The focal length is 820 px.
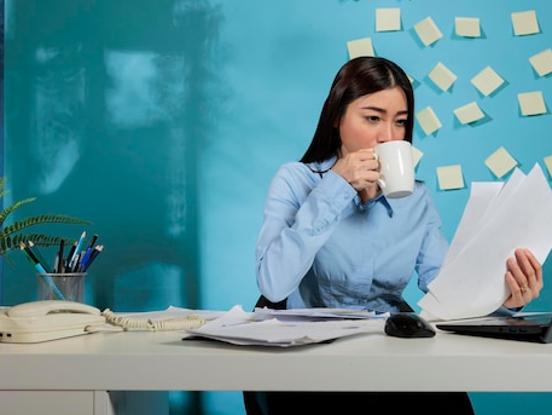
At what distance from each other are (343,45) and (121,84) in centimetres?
66

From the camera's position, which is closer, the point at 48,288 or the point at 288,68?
the point at 48,288

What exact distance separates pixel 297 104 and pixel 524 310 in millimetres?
876

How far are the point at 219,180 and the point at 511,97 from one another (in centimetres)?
88

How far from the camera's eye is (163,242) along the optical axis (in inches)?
94.3

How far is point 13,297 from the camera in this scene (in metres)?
2.43

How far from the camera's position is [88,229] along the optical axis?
2408 millimetres

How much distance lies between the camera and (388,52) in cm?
235

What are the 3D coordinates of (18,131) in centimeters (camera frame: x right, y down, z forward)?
(-76, -22, 242)

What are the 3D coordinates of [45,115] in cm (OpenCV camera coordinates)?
(-68, -27, 242)

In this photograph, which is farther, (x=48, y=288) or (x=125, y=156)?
(x=125, y=156)

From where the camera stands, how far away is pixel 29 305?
1094mm

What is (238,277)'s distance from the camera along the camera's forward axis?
7.80ft

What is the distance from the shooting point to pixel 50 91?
2.42 m

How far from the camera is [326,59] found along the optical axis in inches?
92.9

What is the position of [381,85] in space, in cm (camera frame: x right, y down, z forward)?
(22, -26, 173)

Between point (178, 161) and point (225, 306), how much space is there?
1.45 ft

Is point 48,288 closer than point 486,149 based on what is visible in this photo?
Yes

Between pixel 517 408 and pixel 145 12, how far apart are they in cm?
157

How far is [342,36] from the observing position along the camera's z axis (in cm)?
236

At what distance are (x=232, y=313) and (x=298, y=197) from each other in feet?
1.40
